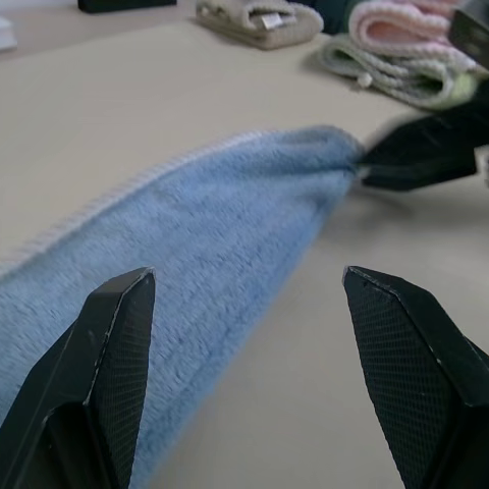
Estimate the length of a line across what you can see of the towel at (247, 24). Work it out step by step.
True size ≈ 16.9 cm
Endpoints: (203, 24), (323, 24)
Apparent size = 323 − 203 = 120 px
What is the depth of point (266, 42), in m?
0.507
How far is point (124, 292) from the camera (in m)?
0.079
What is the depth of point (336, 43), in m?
0.456
